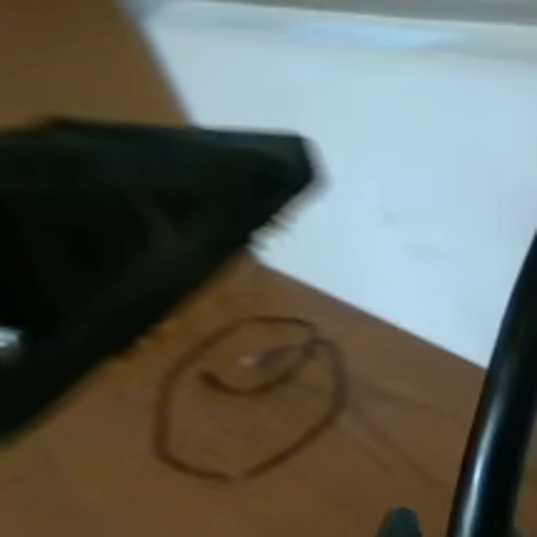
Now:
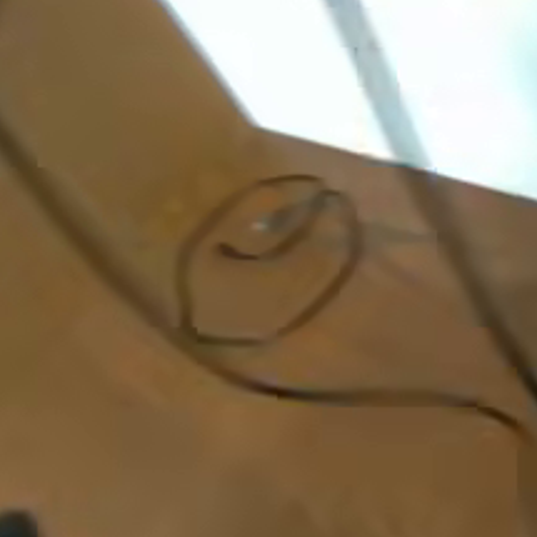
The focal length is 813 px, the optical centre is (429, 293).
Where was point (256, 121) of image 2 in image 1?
[262, 258]
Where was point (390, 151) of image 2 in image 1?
[393, 314]
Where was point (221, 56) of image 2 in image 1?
hidden
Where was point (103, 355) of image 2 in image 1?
[69, 464]
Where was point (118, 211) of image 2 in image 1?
hidden
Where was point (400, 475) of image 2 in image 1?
out of view
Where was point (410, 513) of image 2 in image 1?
out of view
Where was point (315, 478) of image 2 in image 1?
out of view
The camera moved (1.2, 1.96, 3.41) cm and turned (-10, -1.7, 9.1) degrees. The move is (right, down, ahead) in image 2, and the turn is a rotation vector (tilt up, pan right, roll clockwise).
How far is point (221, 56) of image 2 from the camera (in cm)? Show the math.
Same point in image 1: hidden, so can't triangulate
Depth: about 96.9 cm
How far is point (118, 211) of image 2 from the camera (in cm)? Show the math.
Same point in image 1: hidden, so can't triangulate
Depth: about 97.9 cm
